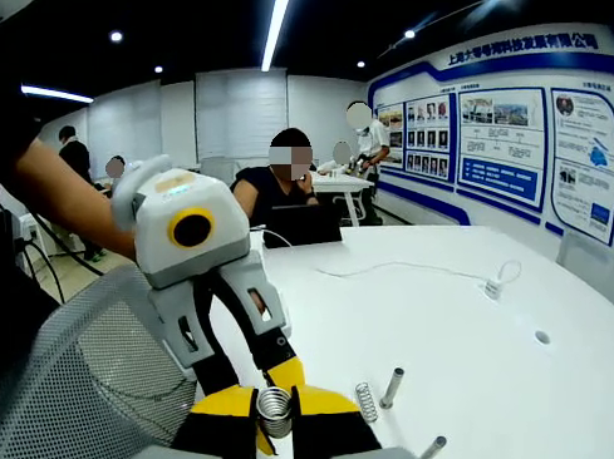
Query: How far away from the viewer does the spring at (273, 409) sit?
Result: about 9.4 cm
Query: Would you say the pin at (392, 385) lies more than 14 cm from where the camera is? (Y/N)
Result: Y
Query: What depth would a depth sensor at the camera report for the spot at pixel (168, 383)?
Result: about 26.3 cm
